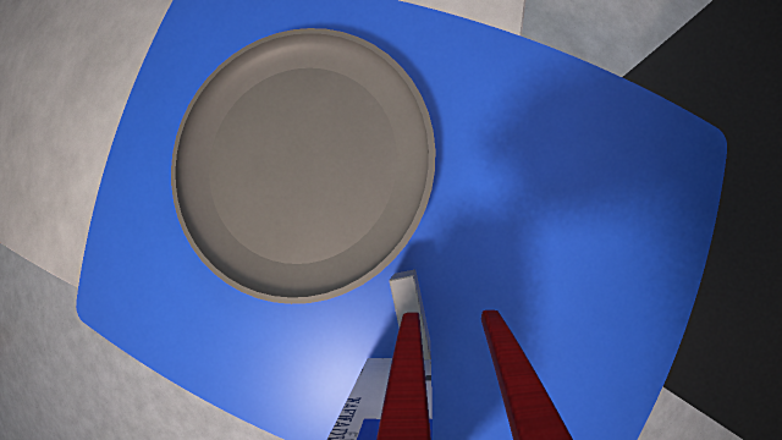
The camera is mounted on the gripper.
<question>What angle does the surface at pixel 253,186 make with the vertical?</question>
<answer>90 degrees</answer>
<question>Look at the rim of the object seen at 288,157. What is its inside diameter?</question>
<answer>20.2 centimeters</answer>
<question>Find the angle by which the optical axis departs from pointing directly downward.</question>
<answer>6 degrees</answer>
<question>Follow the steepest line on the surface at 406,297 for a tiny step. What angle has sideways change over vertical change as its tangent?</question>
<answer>90 degrees</answer>
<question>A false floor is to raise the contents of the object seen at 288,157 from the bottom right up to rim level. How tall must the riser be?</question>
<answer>1.7 centimeters</answer>
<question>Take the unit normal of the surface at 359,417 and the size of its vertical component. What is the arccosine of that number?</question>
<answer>90 degrees</answer>
